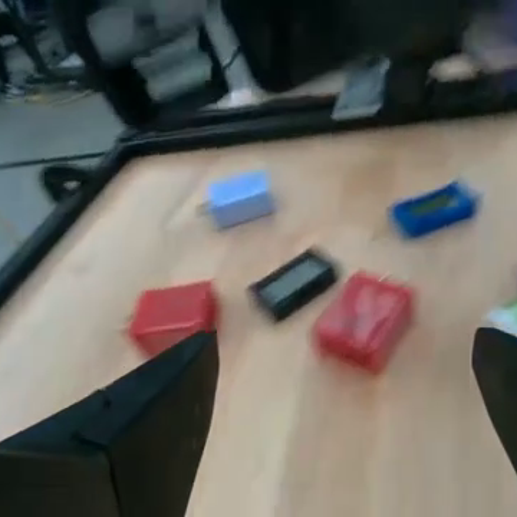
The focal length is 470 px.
### Which way, left or right, should the view swing so the shot moves off the pale blue block at 241,201 and onto the red block at 362,323?
Right

### Switching this landscape shot to portrait by rotating it 90 degrees to the right, is the red block at 362,323 below or above the pale blue block at 241,201?
Below

### Which of the red block at 362,323 or the pale blue block at 241,201 leaves more empty space between itself and the top of the image?
The red block

### Is it correct to say that the red block at 362,323 sits nearer to the camera than the pale blue block at 241,201?
Yes

